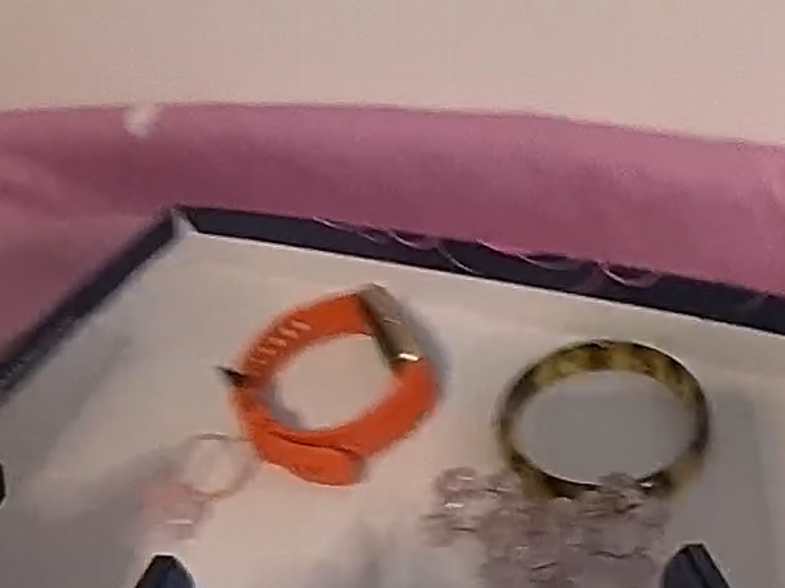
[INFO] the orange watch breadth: 6.0 centimetres
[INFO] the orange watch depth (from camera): 22.5 centimetres
